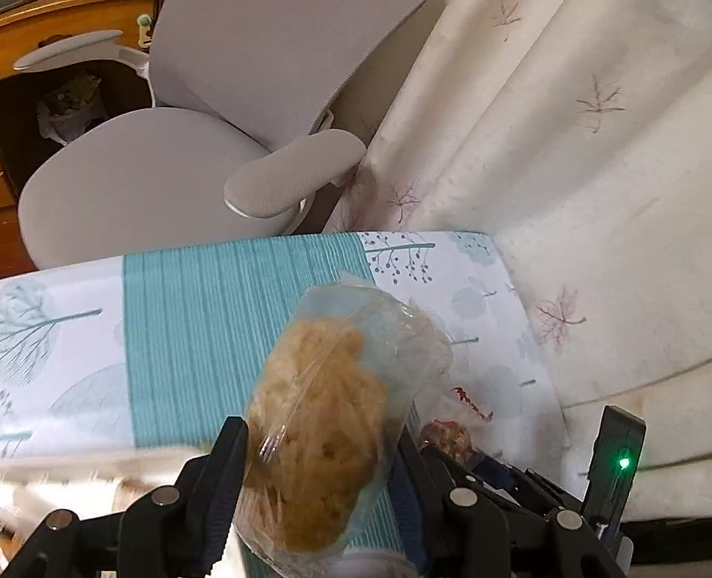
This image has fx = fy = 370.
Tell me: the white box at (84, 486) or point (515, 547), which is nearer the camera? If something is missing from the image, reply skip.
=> Point (515, 547)
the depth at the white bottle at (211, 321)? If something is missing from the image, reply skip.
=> skip
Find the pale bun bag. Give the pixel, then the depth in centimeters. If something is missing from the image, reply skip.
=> (323, 438), 10.7 centimeters
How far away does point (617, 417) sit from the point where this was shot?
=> 15.4 centimeters
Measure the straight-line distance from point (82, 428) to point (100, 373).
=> 4.7 centimeters
